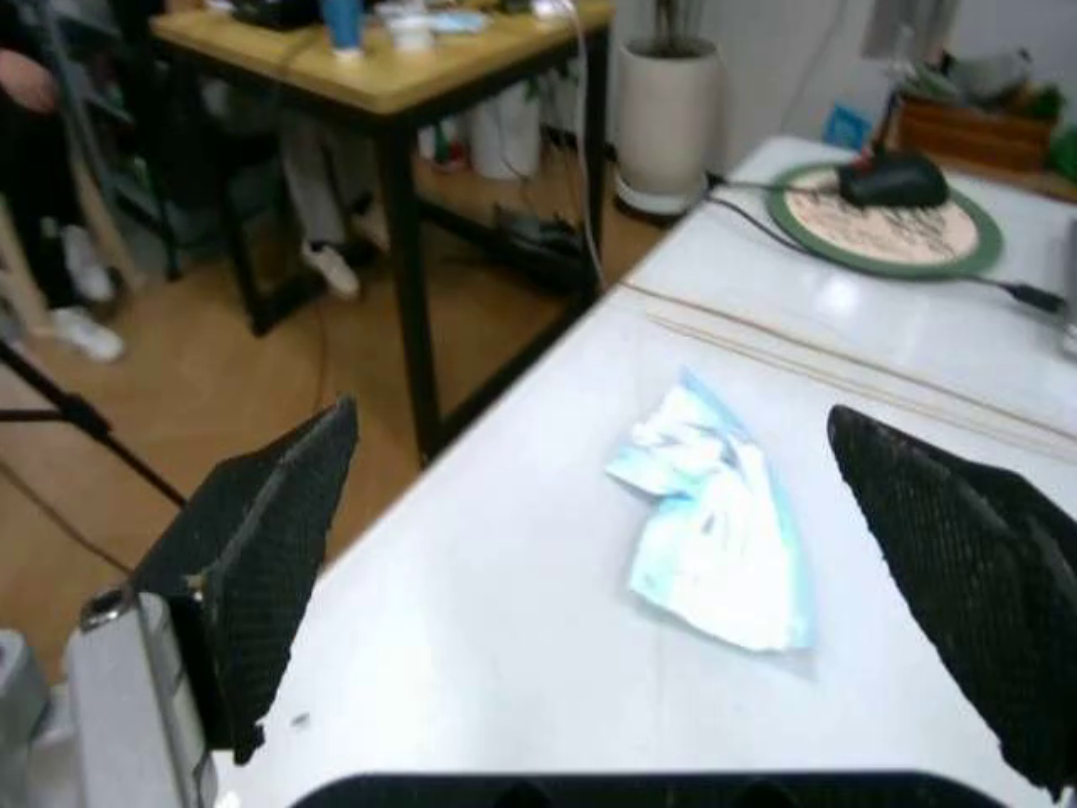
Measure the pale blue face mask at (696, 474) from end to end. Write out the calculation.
Real size ≈ 15.6 cm
Opposite edges: (678, 384), (730, 641)
Size in pixels = √((730 − 678)² + (641 − 384)²) = 262 px
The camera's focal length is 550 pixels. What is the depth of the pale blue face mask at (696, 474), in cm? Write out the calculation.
Distance = focal length × real size ÷ size in pixels = 550 × 15.6 ÷ 262 = 32.7 cm
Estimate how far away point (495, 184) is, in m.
2.62
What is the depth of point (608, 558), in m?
0.31
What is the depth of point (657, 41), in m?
2.23
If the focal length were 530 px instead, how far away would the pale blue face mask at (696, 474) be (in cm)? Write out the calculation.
Distance = focal length × real size ÷ size in pixels = 530 × 15.6 ÷ 262 = 31.6 cm
